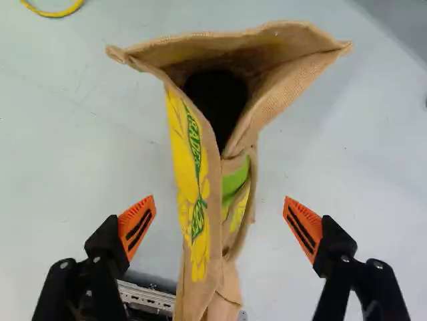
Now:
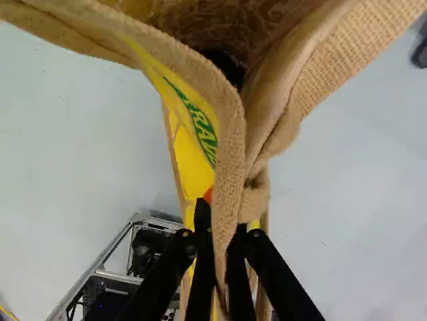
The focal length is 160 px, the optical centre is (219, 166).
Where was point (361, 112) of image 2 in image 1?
[368, 161]
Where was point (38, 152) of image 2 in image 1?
out of view
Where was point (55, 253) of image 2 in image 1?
out of view
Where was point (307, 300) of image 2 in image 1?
on the gripper
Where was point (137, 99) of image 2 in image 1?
[93, 128]
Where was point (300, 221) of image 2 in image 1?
[292, 284]
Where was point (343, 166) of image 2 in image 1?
[346, 222]
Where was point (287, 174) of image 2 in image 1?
[278, 229]
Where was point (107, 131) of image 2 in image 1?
[51, 165]
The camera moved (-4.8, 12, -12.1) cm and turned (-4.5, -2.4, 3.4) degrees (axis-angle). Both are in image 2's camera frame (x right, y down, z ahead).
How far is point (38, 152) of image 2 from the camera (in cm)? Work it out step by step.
In image 1: out of view, so can't triangulate
Depth ≈ 61.1 cm
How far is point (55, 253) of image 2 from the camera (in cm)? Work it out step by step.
In image 1: out of view, so can't triangulate
Depth ≈ 74.3 cm
